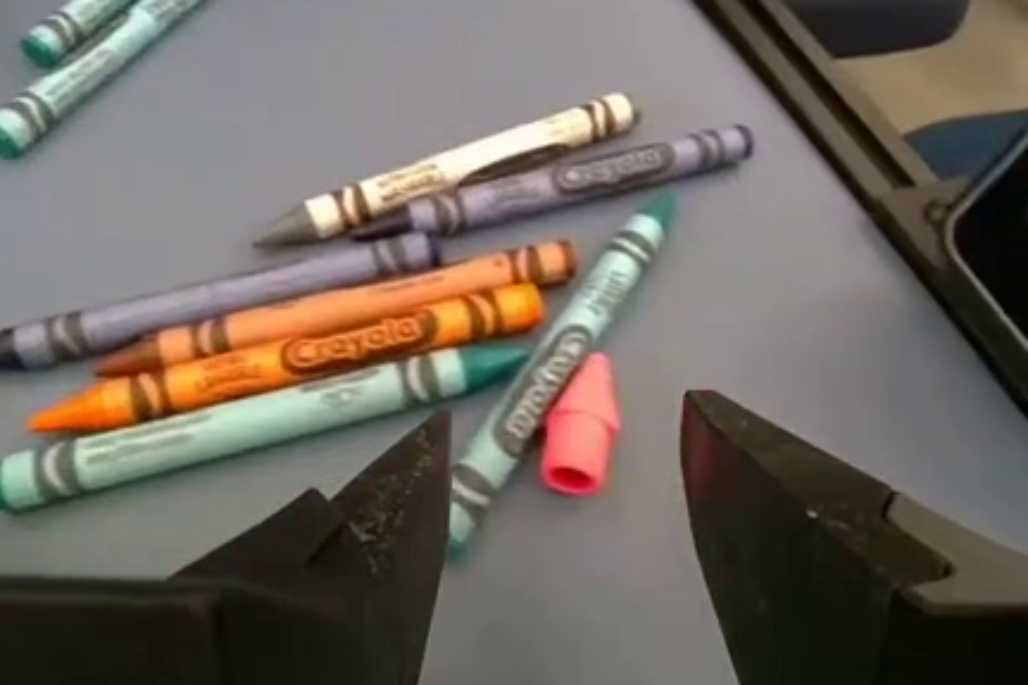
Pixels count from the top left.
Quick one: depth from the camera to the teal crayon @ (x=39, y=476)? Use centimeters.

about 12.3cm

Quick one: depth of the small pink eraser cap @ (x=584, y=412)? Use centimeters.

about 12.9cm

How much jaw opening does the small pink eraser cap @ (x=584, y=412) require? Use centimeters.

about 1.1cm

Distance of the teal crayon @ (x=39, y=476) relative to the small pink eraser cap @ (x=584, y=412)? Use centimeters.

about 8.9cm

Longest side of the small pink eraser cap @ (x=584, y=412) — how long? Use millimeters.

about 25mm

